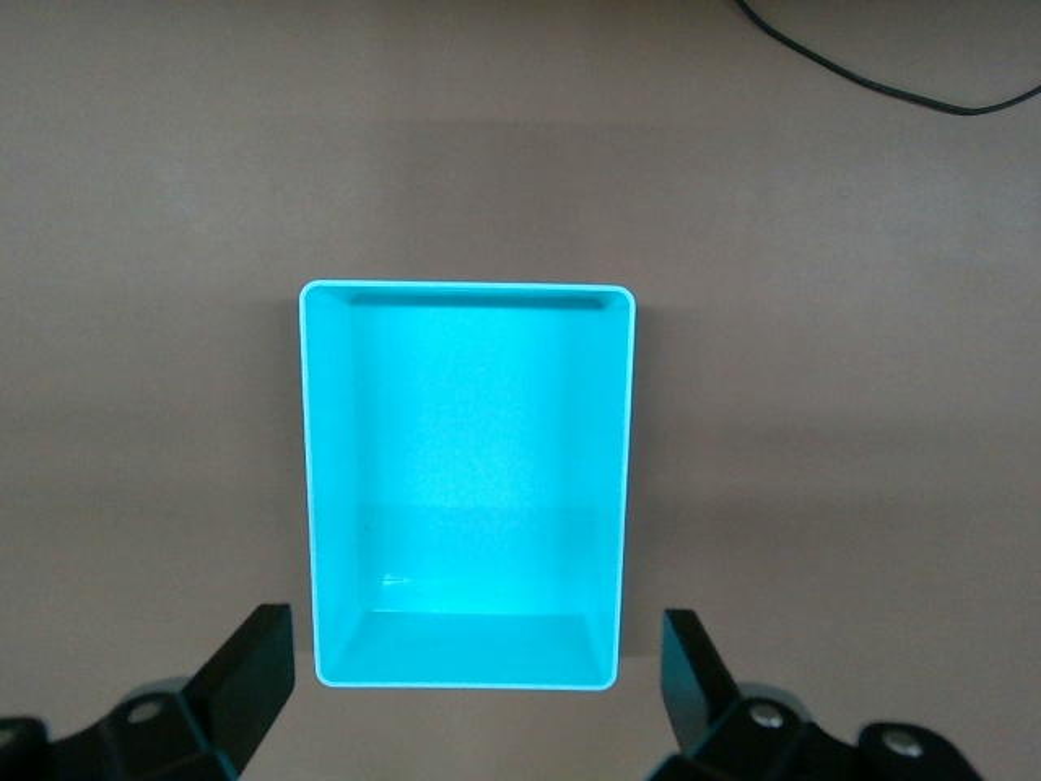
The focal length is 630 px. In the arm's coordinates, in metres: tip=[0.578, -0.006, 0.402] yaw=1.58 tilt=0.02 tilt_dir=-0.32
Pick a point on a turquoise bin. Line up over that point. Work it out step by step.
Turquoise bin: at (467, 402)
Where the gripper would land: (511, 397)
Offset right in the picture ≈ -0.039 m
Offset up in the picture ≈ -0.004 m
Picture right, in the arm's axes = (cos(yaw), sin(yaw)) = (cos(1.58), sin(1.58)) = (-0.009, 1.000)
Picture up, in the arm's axes = (-sin(yaw), cos(yaw)) = (-1.000, -0.009)
Move = offset right * picture right + offset up * picture up = -0.039 * (-0.009, 1.000) + (-0.004) * (-1.000, -0.009) = (0.004, -0.039) m
Target = tip + move = (0.578, -0.006) + (0.004, -0.039) = (0.582, -0.045) m
Distance to move = sqrt(0.004^2 + (-0.039)^2) = 0.039 m
Lined up to begin with (within 0.02 m)? 0.039 >= 0.02, so no
